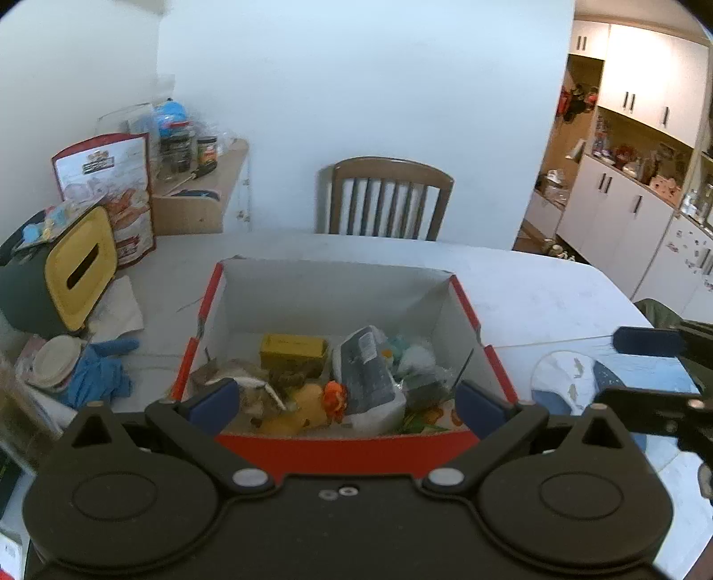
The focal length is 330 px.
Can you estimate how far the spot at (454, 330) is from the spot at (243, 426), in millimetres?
255 mm

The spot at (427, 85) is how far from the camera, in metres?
1.018 m

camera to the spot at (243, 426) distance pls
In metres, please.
0.296 m

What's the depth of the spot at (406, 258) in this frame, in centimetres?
62.2 cm

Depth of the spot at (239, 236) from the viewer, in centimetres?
61.3 cm

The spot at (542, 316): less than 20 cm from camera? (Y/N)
N

